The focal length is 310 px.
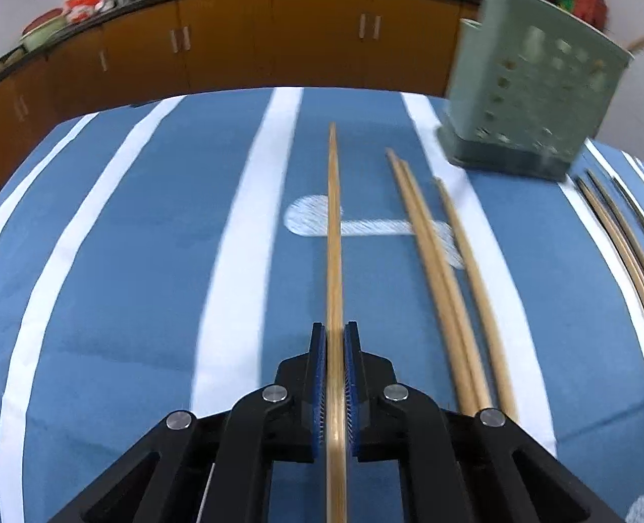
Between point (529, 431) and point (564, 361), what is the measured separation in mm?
46

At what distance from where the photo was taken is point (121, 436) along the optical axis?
0.098 metres

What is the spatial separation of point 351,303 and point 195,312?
2.89 inches

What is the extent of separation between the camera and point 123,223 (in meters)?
0.171

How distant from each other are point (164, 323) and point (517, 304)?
0.586 ft

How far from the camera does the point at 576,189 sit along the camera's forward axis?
0.212m

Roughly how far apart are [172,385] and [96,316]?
6.2 cm

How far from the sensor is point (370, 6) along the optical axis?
0.893 m

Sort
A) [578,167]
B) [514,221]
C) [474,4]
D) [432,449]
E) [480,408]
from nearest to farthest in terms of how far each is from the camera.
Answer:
[432,449] → [480,408] → [514,221] → [578,167] → [474,4]

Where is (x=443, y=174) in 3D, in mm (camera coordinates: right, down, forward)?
(87, -62, 207)

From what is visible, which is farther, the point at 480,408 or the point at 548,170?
the point at 548,170

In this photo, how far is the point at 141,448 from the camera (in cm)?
5.2

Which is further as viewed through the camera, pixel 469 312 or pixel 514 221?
pixel 514 221

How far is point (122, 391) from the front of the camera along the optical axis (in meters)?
0.110

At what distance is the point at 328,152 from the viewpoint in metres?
0.212

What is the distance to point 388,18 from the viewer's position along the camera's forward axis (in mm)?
932

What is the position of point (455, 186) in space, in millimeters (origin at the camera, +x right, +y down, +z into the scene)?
(93, -52, 199)

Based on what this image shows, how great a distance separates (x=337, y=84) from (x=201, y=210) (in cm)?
124.1

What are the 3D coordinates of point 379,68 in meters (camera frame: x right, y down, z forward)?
(0.234, -0.810, 1.117)

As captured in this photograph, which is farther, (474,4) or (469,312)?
(474,4)

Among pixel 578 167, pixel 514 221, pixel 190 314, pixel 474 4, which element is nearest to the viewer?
pixel 190 314

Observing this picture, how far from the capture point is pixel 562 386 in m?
0.112

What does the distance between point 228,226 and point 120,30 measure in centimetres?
139.0
